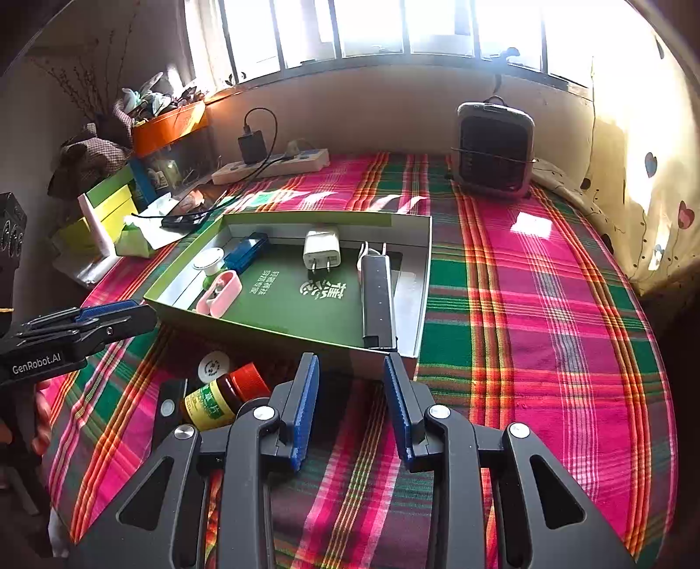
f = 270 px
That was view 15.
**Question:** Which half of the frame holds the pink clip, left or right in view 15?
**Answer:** left

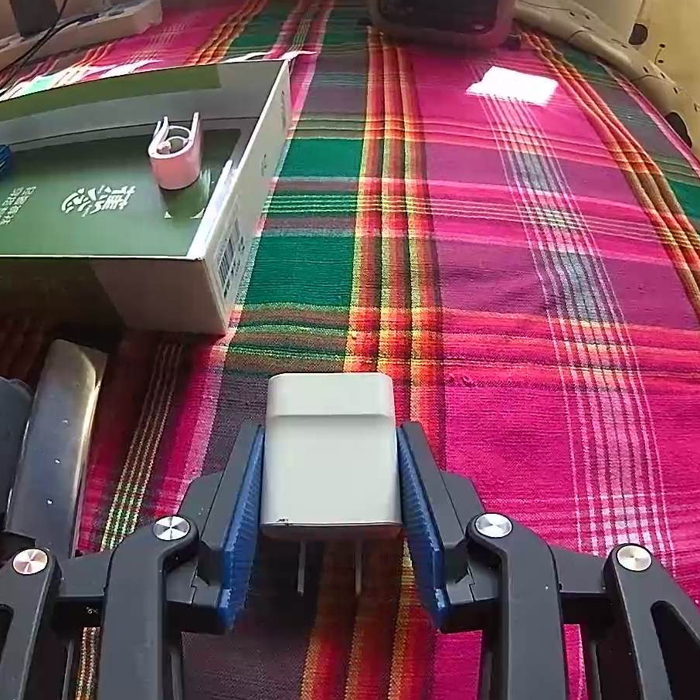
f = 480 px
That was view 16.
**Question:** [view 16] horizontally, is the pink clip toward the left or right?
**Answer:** left

